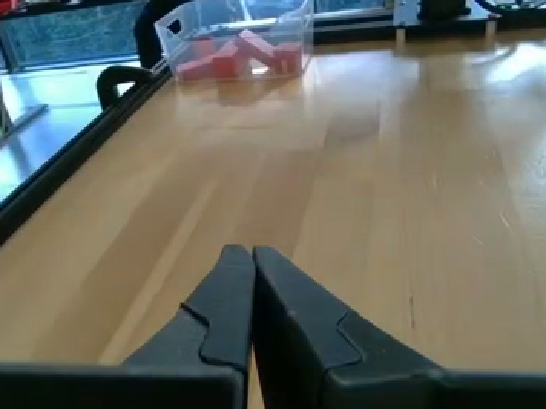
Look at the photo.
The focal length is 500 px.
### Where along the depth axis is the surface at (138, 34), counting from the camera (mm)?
around 2594 mm

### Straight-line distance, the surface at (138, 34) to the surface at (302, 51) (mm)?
around 2236 mm

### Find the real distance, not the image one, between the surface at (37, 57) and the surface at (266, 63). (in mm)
around 3868 mm

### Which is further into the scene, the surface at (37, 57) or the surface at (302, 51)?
the surface at (37, 57)

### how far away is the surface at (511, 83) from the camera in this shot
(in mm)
around 516 mm

